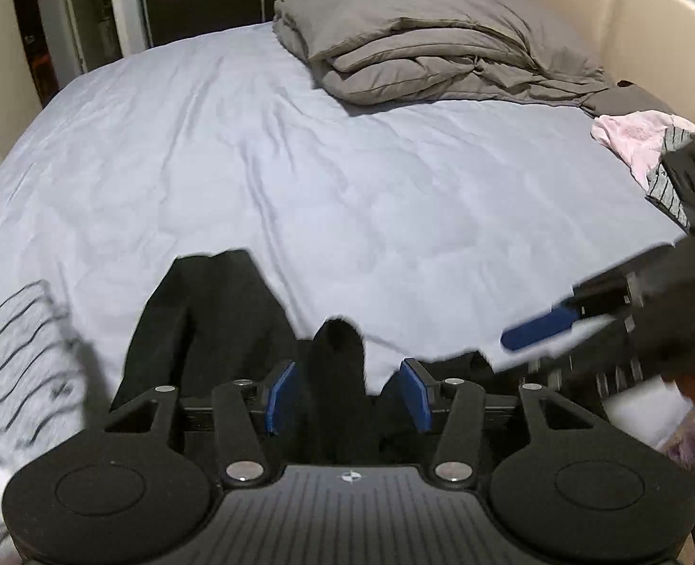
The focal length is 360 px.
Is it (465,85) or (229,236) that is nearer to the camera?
(229,236)

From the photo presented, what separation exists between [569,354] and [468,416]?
9.5 cm

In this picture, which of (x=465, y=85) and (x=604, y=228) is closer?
(x=604, y=228)

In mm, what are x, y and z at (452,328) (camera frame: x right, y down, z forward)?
(101, 44, 329)

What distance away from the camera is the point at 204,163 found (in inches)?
19.14

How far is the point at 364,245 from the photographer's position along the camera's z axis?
392 millimetres

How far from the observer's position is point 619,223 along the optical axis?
0.451 meters

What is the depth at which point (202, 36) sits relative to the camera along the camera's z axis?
1.077 meters

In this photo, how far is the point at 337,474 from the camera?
6.0 centimetres

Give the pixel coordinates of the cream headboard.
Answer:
(634,22)

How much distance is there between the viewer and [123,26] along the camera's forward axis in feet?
4.740

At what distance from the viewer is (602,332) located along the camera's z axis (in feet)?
0.443

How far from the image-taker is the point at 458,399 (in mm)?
89

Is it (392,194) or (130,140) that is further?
(130,140)

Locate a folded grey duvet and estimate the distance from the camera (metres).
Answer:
(434,41), 0.597 metres

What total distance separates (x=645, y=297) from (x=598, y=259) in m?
0.325

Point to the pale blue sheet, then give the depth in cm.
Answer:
(301, 155), 49.8 cm

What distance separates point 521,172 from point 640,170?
1.151 ft

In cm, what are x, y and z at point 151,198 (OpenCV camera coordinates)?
(-27.7, -11.8, 43.7)

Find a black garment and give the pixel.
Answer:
(215, 327)

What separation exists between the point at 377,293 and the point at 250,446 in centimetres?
28.9
